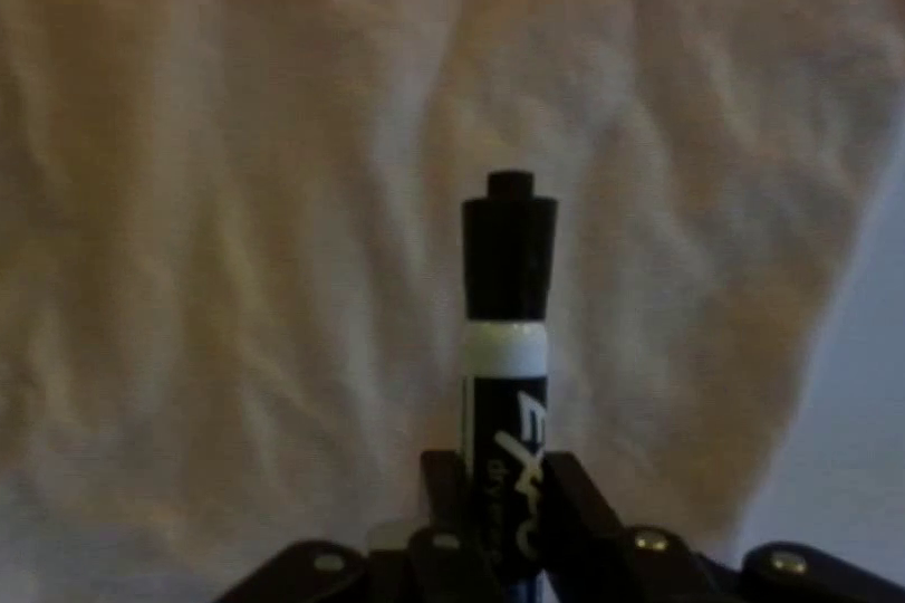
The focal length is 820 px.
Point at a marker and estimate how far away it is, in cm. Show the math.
Position in the image: (510, 219)
Opposite edges: (461, 393), (546, 397)
Size in the image = √((546 - 461)² + (397 - 393)²) = 85 px
Actual size ≈ 1.6 cm
Distance = focal length · actual size / size in the image = 820 · 1.6 / 85 = 15.4 cm
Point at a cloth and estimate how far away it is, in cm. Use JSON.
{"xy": [163, 169], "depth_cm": 23.1}
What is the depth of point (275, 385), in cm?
23.1
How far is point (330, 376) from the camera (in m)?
0.227
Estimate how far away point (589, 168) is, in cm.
20.9
